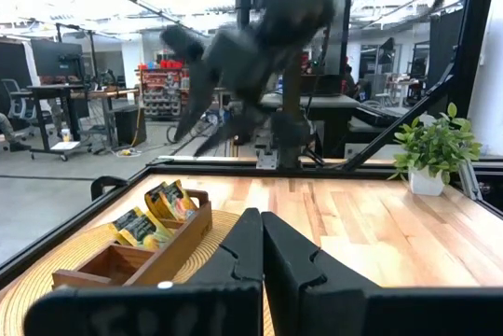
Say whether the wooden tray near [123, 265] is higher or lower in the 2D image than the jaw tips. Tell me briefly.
In the 2D image, the wooden tray near [123, 265] appears lower than the jaw tips.
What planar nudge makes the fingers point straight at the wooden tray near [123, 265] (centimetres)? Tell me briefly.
Slide 15.0 centimeters left and 18.0 centimeters down.
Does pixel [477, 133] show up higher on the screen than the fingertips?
Yes.
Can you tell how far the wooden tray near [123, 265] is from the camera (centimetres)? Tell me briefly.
About 37.0 centimeters.
